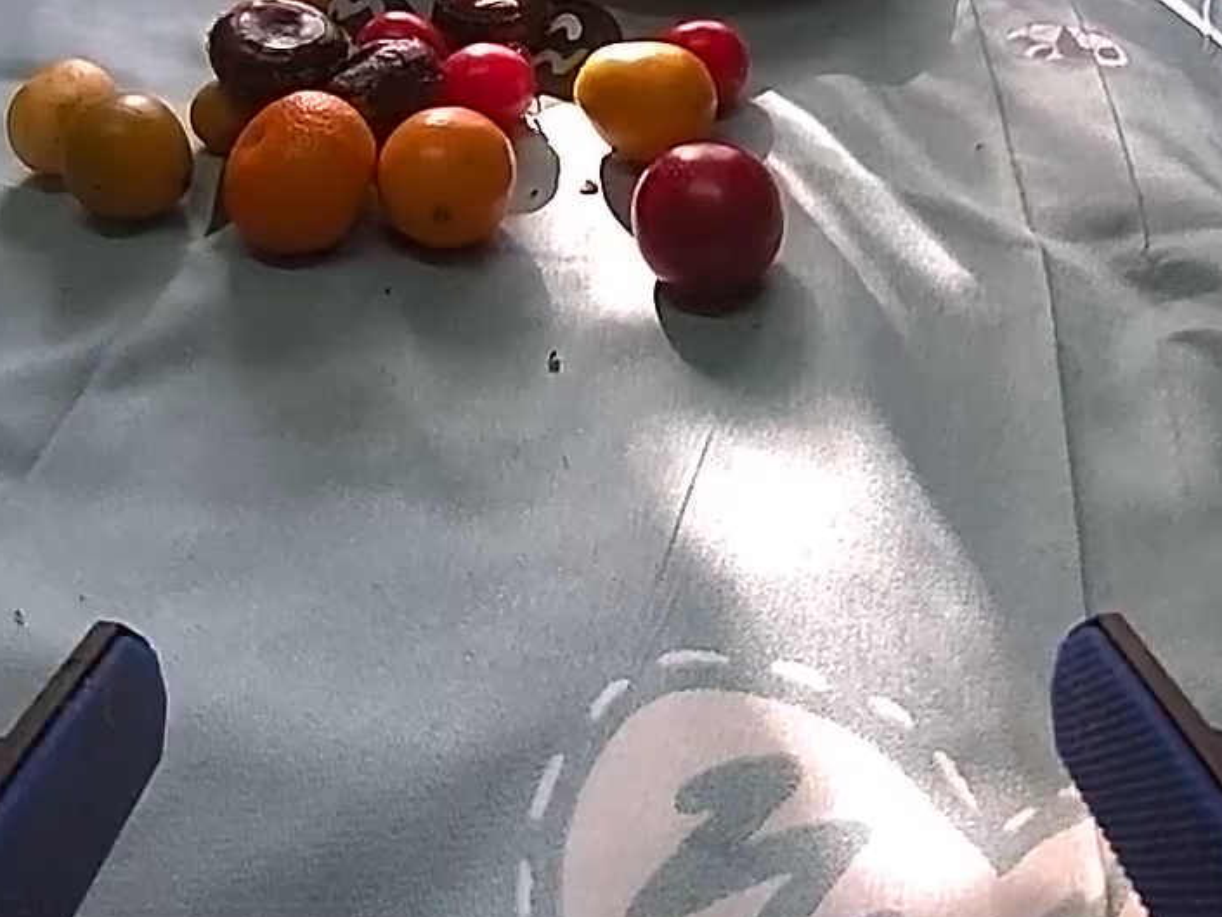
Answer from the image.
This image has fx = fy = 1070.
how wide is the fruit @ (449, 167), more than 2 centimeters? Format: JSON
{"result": true}
